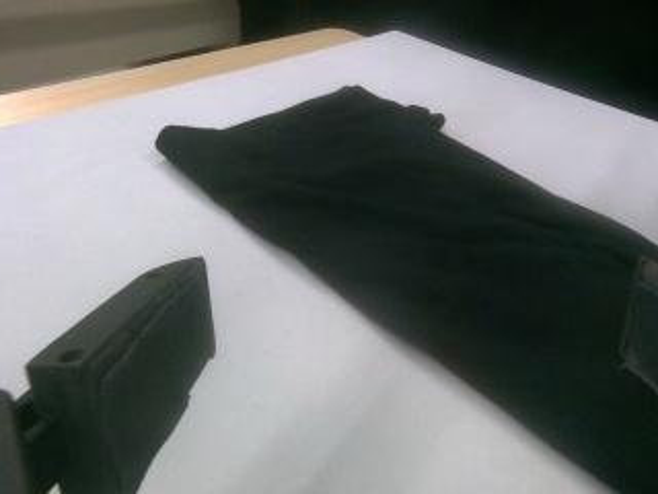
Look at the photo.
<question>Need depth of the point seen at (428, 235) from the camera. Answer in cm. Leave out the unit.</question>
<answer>25.0</answer>
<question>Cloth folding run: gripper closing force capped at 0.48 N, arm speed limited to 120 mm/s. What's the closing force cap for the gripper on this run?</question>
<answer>The gripper closing force is capped at 0.48 N.</answer>
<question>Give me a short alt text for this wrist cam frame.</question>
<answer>Open gripper over folded black cloth on white tabletop</answer>
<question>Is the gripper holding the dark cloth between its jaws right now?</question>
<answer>No, not gripped</answer>
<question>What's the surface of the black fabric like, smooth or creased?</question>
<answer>Slightly wrinkled, with soft creases</answer>
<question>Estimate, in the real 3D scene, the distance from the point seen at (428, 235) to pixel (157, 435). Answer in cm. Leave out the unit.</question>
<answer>19.7</answer>
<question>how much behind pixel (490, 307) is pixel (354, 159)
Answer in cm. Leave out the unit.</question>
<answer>8.8</answer>
